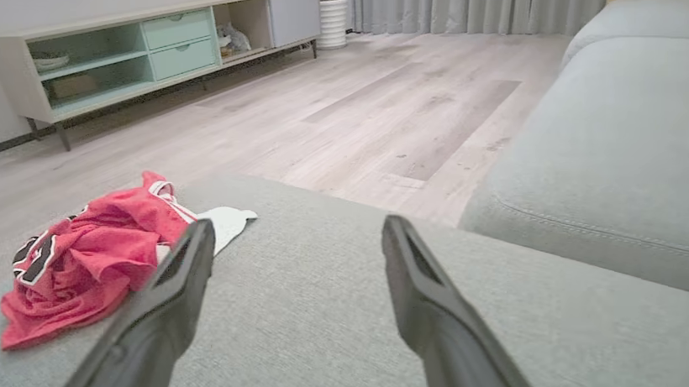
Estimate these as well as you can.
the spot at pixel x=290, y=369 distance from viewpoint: 276 millimetres
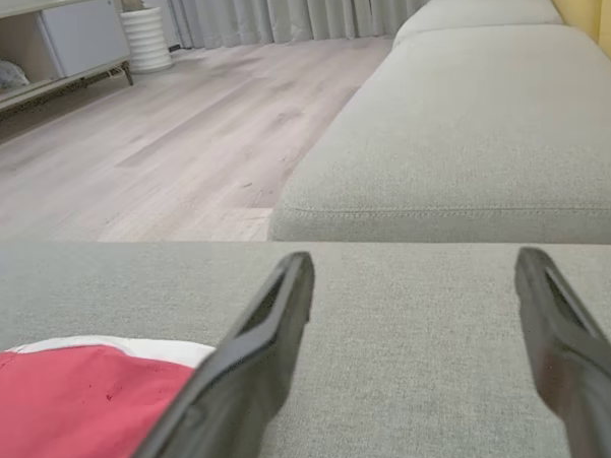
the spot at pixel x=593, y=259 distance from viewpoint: 362 millimetres
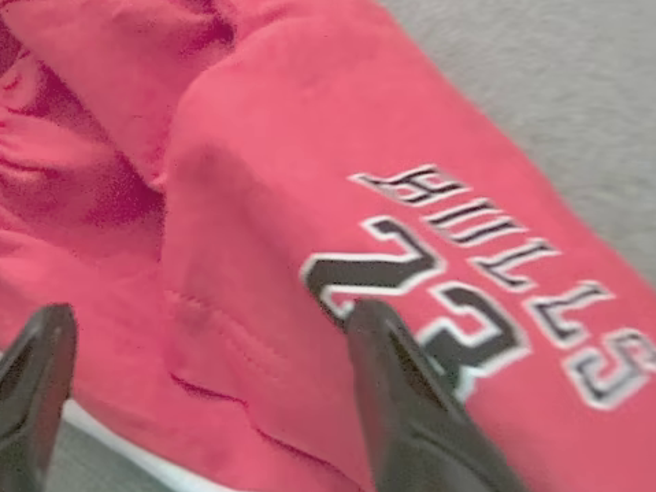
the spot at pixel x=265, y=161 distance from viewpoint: 139 millimetres
